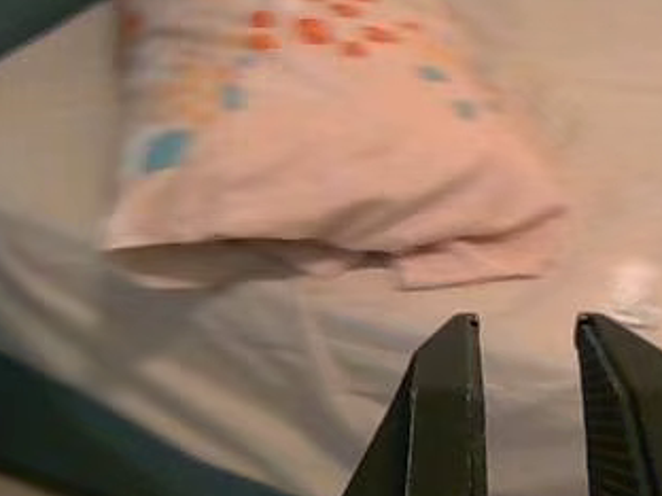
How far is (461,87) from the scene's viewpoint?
745 millimetres

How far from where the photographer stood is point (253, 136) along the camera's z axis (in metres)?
0.68

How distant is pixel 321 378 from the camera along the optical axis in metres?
0.70

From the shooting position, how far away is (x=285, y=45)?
761mm

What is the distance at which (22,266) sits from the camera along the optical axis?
0.82 meters

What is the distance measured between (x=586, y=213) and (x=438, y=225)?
16.2 cm

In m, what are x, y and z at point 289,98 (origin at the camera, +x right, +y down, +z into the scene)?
(-0.032, -0.121, 0.708)

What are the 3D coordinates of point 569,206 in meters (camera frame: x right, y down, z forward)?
(0.219, -0.038, 0.772)

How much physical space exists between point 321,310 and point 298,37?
25.0 cm

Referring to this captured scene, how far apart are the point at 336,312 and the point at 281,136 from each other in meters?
0.14

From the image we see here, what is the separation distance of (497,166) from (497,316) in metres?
0.13

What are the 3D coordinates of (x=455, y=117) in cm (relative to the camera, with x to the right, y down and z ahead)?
(10.5, -11.0, 71.8)

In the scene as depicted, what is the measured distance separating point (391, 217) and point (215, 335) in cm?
18.0

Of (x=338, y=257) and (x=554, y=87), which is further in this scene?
(x=554, y=87)

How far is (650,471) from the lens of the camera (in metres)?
0.07

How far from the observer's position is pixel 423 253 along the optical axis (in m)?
0.71

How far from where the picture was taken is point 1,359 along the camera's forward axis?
932 mm

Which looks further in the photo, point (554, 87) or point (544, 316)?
point (554, 87)

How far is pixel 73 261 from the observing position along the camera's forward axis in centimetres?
78.3

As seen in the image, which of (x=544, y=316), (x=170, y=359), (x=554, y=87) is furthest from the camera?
(x=554, y=87)

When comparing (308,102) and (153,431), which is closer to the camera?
(308,102)

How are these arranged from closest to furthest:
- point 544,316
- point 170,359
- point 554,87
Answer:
point 544,316 < point 170,359 < point 554,87

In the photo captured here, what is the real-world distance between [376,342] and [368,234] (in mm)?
85
